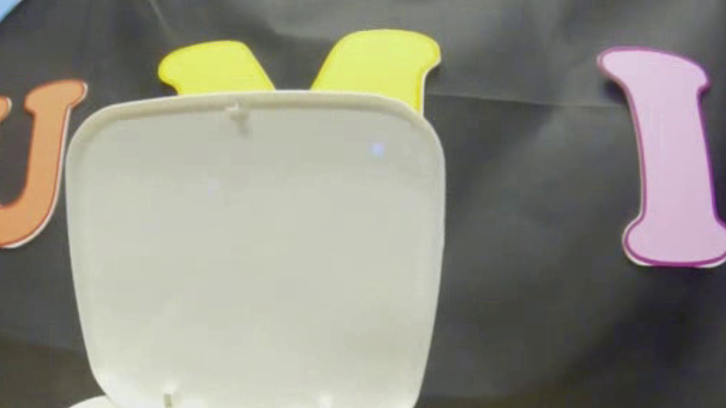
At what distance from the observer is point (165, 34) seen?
1.796 feet

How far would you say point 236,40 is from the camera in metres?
0.536

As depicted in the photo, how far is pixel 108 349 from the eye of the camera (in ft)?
0.700

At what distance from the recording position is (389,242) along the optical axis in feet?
0.699

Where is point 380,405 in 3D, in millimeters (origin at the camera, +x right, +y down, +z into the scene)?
(14, 121, 220)

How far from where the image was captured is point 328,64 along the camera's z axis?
525mm

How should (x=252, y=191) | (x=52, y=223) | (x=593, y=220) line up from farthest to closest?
(x=52, y=223) → (x=593, y=220) → (x=252, y=191)

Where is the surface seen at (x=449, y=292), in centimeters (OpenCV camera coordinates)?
(10.1, 10.9, 49.6)

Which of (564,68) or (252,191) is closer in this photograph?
(252,191)

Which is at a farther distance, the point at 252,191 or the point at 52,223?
the point at 52,223

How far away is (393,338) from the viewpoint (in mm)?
217

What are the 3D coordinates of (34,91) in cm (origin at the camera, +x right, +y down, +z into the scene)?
(-49.9, -23.7, 56.4)

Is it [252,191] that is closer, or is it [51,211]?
[252,191]

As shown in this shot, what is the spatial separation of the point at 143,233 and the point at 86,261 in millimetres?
40

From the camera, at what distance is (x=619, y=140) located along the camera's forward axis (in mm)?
471

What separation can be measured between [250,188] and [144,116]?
6.8 cm

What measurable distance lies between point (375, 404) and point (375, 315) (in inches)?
2.32

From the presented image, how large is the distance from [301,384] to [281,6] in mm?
520

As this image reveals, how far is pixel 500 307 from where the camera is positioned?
486 millimetres

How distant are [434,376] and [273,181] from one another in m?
0.388

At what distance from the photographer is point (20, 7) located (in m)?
0.585

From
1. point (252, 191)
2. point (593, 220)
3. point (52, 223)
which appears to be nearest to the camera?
point (252, 191)

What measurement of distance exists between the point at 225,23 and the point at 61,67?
28.2cm
